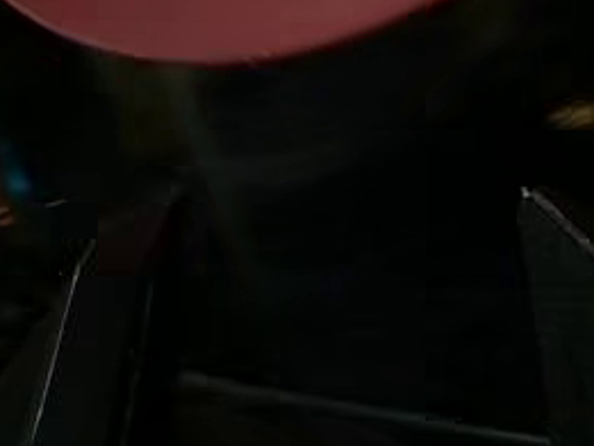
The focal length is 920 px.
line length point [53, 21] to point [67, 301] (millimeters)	182
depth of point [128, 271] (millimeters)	86
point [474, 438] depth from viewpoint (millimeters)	200
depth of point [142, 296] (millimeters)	84
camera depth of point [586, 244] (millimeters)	91
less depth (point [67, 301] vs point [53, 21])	point [67, 301]
